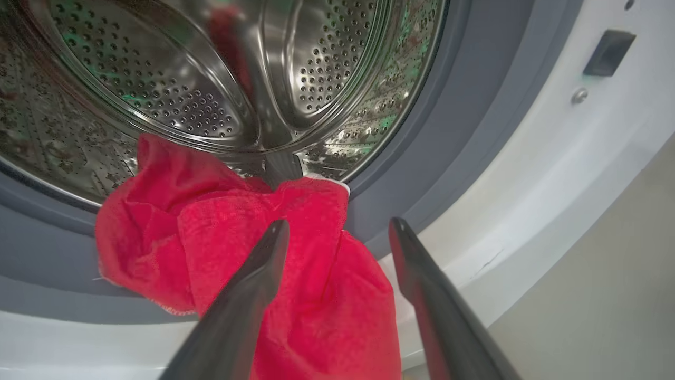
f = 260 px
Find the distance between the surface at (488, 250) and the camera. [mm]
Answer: 211
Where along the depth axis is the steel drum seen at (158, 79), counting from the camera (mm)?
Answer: 400
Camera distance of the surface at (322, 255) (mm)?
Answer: 168
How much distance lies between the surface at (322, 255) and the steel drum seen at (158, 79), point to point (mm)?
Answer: 428
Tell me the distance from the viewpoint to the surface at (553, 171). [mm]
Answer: 174
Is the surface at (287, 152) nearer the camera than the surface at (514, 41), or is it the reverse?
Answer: surface at (514, 41)
